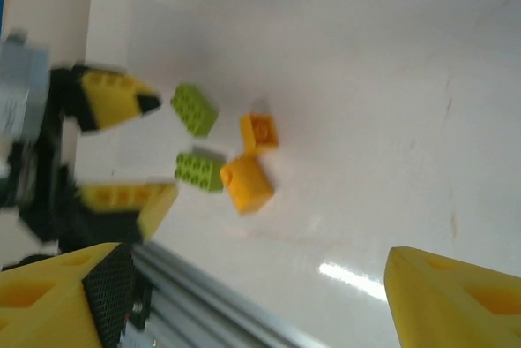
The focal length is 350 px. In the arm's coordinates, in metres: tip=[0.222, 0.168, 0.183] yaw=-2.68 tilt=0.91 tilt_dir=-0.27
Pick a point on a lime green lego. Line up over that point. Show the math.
Lime green lego: pixel (197, 113)
Where the gripper would land: (445, 209)
Offset right in the picture ~ -0.232 m
Offset up in the picture ~ 0.082 m
Picture right, in the arm's axes = (cos(yaw), sin(yaw)) = (cos(-2.68), sin(-2.68)) = (-0.895, -0.445)
Picture up, in the arm's axes = (-sin(yaw), cos(yaw)) = (0.445, -0.895)
Move = offset right * picture right + offset up * picture up = -0.232 * (-0.895, -0.445) + 0.082 * (0.445, -0.895) = (0.244, 0.030) m
Goal = tip + move = (0.222, 0.168) + (0.244, 0.030) = (0.466, 0.198) m
Distance to move = sqrt(0.244**2 + 0.030**2) = 0.246 m
Lined up before the move (within 0.02 m)? 0.246 >= 0.02, so no
